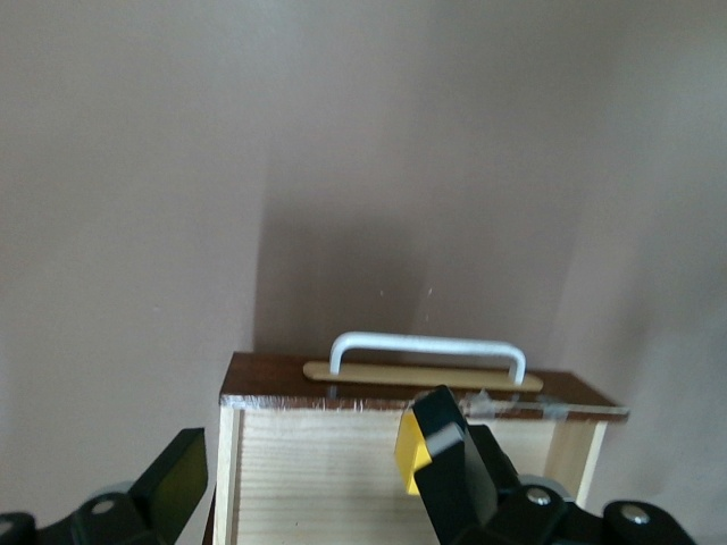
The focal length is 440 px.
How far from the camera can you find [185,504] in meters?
0.130

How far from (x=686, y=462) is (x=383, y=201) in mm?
584

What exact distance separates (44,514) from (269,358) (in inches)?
14.48

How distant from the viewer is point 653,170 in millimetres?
483

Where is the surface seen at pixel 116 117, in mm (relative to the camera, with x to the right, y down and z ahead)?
(-226, -142, 393)

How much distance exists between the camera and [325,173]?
0.435m

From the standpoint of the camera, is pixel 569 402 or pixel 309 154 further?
pixel 309 154

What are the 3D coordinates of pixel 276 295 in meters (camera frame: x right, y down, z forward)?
(-0.094, 0.023, 0.463)

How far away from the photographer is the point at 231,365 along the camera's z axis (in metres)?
0.342

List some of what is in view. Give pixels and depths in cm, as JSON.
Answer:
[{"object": "white handle", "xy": [426, 341], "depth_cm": 35.5}, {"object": "drawer", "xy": [329, 466], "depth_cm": 40.1}, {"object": "yellow block", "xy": [409, 454], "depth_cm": 31.6}]

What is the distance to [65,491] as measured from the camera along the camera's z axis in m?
0.489

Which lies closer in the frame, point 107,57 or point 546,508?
point 546,508

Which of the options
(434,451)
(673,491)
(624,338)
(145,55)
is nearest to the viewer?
(434,451)

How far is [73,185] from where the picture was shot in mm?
404

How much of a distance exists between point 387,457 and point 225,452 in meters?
0.151

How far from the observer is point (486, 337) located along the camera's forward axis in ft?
1.696

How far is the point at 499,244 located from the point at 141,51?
1.292 feet

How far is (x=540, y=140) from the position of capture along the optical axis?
1.496ft
